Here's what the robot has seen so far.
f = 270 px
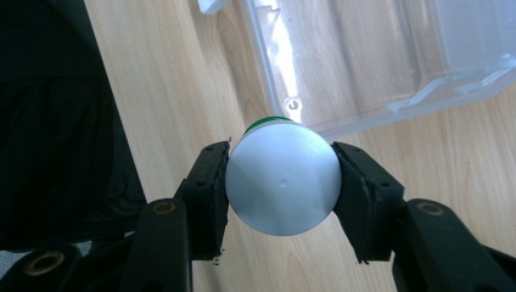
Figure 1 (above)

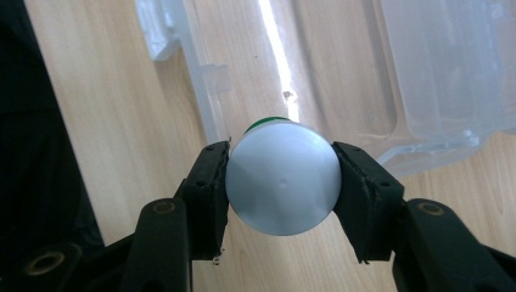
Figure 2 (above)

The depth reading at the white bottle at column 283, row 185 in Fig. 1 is 8.5 cm.
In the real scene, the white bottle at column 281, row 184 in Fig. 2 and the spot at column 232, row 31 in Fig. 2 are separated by 22.0 cm, point to point.
